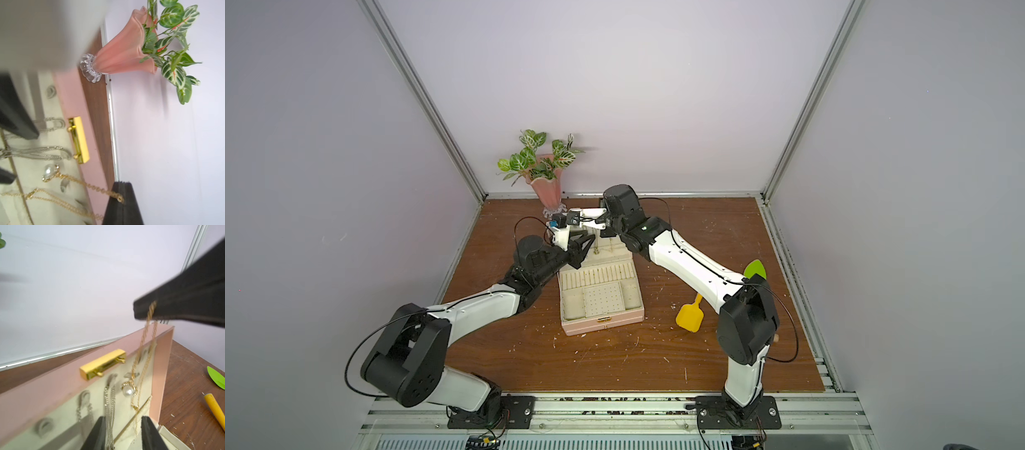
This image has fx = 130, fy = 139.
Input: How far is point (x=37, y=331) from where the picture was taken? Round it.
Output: 39 centimetres.
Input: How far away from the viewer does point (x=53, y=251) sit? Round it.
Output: 32 centimetres.
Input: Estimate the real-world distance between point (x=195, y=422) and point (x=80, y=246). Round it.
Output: 53 centimetres.
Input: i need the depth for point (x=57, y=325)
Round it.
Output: 42 centimetres.
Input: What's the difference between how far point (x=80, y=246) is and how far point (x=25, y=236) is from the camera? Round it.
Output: 6 centimetres.
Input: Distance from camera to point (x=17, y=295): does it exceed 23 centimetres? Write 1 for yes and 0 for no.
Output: 1
